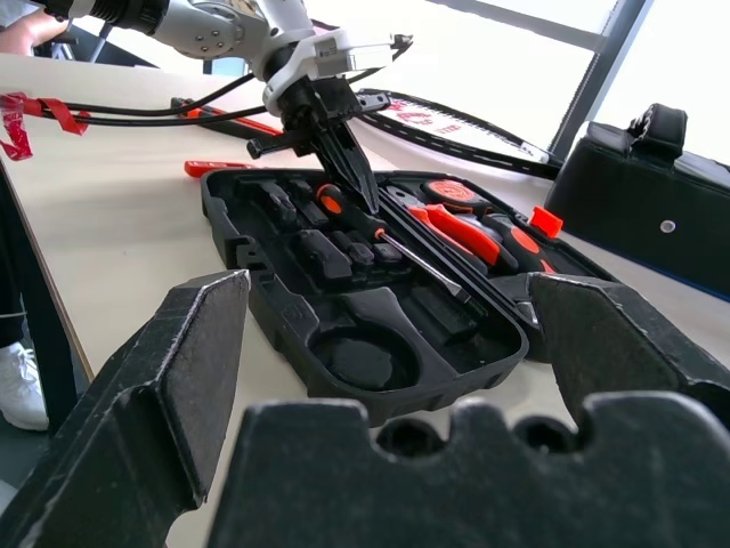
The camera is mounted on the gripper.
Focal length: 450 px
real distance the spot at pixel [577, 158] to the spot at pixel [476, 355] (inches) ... 12
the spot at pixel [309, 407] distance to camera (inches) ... 2
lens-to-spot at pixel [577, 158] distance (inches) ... 18
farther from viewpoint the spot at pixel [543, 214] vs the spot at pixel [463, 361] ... spot at pixel [543, 214]
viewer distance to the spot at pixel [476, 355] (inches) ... 10
